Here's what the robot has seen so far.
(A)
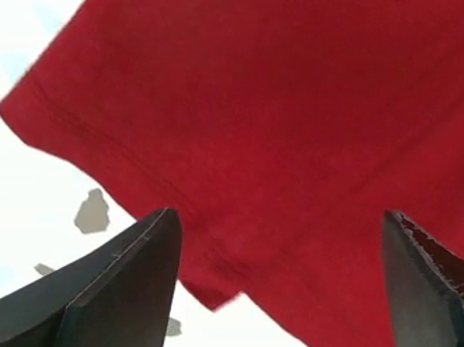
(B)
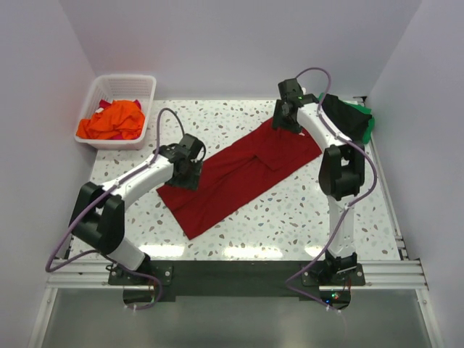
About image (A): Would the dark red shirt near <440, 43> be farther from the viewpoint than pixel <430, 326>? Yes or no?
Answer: yes
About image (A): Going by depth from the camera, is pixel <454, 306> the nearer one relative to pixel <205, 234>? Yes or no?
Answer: yes
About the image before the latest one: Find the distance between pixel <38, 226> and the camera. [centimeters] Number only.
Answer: 26.0
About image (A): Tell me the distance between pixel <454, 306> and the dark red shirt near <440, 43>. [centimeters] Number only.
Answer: 11.8
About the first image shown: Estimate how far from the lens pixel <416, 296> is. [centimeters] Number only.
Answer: 10.2
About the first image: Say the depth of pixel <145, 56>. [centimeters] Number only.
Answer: 20.1
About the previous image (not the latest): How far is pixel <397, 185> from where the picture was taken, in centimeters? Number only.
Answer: 20.5
